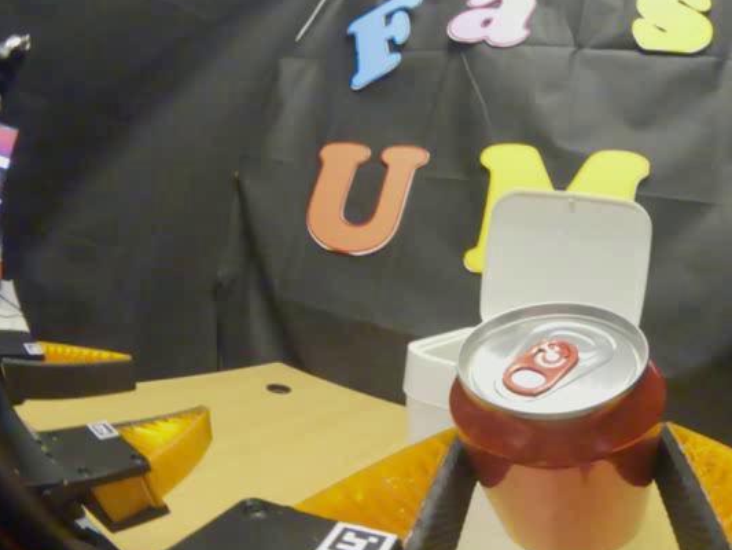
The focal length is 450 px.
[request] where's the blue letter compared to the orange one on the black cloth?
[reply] above it
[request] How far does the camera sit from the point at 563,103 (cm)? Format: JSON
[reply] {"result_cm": 79.6}
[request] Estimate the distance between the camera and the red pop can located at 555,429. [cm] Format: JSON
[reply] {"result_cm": 9.7}
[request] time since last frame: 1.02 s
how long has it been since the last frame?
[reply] 1.02 s
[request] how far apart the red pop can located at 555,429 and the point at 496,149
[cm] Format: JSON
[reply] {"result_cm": 87.3}
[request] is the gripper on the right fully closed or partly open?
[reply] partly open
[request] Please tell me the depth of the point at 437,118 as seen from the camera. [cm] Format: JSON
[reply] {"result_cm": 96.3}
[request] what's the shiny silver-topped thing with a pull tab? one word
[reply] can
